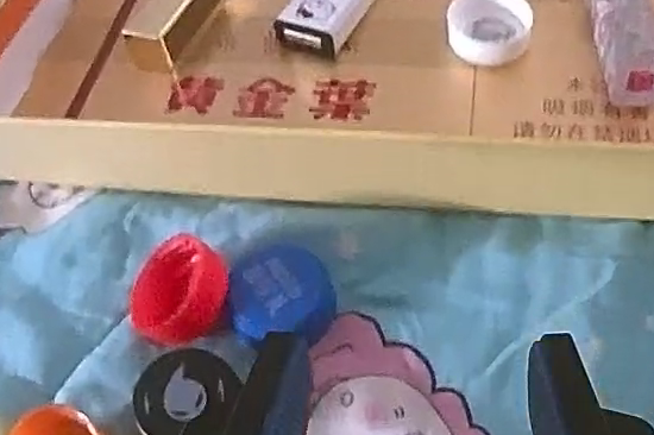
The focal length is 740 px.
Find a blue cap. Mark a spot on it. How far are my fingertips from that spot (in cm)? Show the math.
Where the fingertips would meet: pixel (432, 364), depth ≈ 12.9 cm
Blue cap: pixel (282, 284), depth ≈ 19.0 cm
Ahead = object depth - fingertip depth = 19.0 - 12.9 = 6.1 cm
Right of the fingertips ≈ -3.9 cm
Down from the fingertips ≈ -0.4 cm
Total distance = √(ahead² + right² + down²) = √(6.1² + (-3.9)² + (-0.4)²) = 7.3 cm
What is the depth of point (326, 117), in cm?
24.6
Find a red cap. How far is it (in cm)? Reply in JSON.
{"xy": [176, 301], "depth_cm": 19.7}
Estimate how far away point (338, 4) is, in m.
0.27
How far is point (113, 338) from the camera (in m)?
0.19
